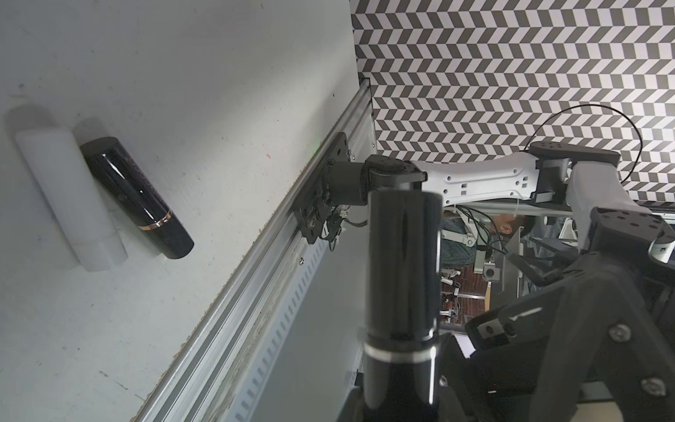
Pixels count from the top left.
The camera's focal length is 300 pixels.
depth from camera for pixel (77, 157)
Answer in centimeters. Roughly 18 cm
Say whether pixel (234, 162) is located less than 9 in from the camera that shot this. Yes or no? No
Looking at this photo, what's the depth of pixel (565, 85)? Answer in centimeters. Roughly 55 cm
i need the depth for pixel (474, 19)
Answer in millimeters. Roughly 555 mm
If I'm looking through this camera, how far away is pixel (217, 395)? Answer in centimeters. Roughly 30 cm
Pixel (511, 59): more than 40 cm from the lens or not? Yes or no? Yes
